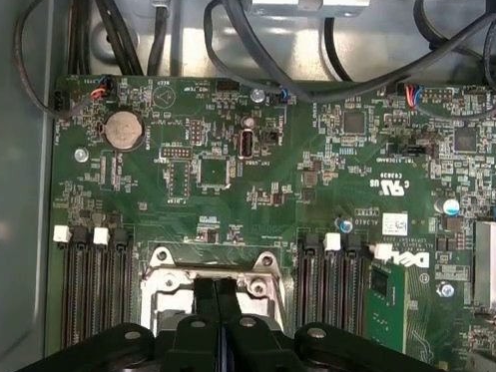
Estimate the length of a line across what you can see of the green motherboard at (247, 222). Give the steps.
Physical size ≈ 22.7 cm
Edges: (51, 214), (490, 233)
Apparent size = sqrt((490 - 51)^2 + (233 - 214)^2) = 439 px
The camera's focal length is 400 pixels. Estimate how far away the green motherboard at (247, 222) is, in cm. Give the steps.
Distance from the camera = focal length * physical size / apparent size = 400 * 22.7 / 439 = 20.7 cm
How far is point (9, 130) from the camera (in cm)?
17.6
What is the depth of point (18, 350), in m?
0.189
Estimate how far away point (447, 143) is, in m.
0.207
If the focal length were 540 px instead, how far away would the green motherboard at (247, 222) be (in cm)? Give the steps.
Distance from the camera = focal length * physical size / apparent size = 540 * 22.7 / 439 = 27.9 cm
